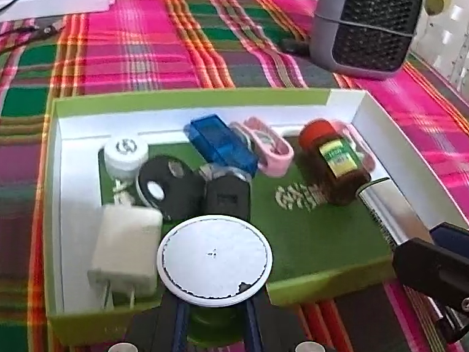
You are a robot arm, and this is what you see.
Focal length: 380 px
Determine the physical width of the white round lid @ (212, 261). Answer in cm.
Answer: 3 cm
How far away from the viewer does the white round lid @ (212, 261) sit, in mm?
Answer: 107 mm
